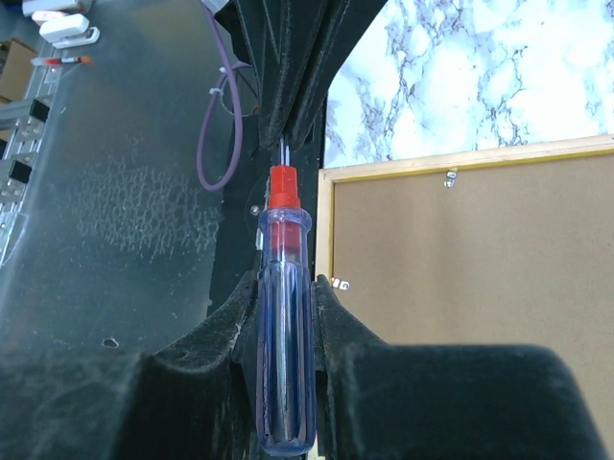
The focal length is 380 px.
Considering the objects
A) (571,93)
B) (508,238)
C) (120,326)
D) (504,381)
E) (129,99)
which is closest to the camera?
(504,381)

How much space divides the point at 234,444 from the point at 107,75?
718mm

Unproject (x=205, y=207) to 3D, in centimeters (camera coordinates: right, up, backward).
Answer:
(-13.1, 3.2, -47.4)

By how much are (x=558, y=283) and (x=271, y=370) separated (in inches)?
11.97

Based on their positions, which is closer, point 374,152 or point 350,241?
point 350,241

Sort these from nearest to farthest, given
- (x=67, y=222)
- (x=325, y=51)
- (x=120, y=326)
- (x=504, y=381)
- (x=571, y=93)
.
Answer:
(x=504, y=381), (x=325, y=51), (x=571, y=93), (x=120, y=326), (x=67, y=222)

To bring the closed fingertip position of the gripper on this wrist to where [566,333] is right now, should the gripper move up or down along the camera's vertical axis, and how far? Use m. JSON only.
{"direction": "down", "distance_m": 0.062}

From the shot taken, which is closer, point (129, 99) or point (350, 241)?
point (350, 241)

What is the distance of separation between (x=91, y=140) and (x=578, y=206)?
65.3 cm

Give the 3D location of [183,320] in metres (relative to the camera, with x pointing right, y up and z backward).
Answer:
(-0.147, -0.102, -0.435)

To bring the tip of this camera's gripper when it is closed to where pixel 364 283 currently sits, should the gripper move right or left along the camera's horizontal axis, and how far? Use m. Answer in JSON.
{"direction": "right", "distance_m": 0.059}

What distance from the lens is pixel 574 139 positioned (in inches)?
13.29

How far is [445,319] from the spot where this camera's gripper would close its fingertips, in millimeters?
234

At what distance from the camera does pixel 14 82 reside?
27.57 inches

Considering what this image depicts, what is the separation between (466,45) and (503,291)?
0.281m

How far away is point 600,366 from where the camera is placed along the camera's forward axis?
0.289m

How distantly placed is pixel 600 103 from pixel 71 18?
0.792 metres

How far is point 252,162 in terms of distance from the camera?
46.9 centimetres

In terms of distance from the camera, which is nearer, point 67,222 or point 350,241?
point 350,241

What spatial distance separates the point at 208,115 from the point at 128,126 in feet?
0.496

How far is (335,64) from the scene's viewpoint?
148 millimetres

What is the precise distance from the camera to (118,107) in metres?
0.594

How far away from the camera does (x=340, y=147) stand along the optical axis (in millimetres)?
437

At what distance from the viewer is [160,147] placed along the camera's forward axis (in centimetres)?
53.3

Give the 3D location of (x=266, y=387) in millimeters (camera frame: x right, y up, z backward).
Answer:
(-12, -41, -100)

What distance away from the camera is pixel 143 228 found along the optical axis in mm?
499

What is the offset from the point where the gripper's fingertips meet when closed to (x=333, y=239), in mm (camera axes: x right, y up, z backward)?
(30, 13, -246)
